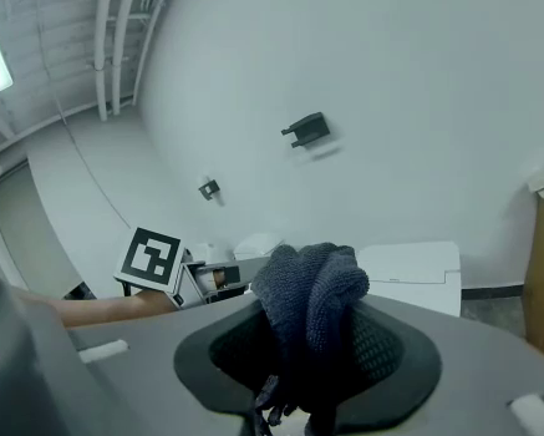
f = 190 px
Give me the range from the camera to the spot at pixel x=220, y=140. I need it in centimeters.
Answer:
Estimated at 124.1 centimeters.
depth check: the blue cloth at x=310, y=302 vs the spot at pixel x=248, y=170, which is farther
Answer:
The farther one is the spot at pixel x=248, y=170.
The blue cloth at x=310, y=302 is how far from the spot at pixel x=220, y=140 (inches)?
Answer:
~52.9 inches
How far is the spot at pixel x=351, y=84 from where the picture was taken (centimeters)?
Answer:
The depth is 53.3 centimeters.
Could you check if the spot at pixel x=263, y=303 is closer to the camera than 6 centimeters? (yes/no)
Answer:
no
